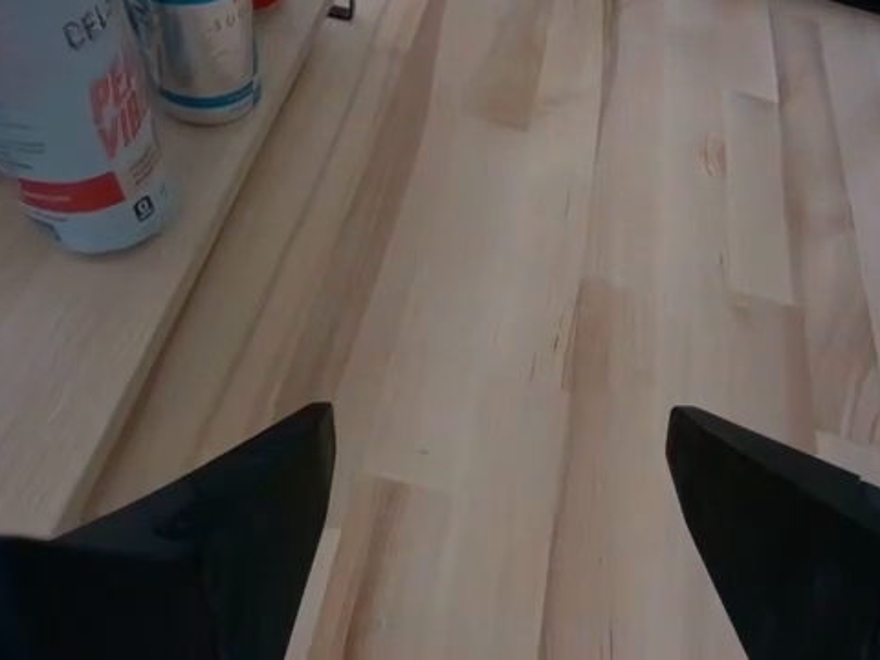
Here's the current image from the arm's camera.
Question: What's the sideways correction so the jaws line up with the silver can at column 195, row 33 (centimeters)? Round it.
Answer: 12cm to the left.

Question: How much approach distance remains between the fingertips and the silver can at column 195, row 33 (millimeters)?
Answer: 178mm.

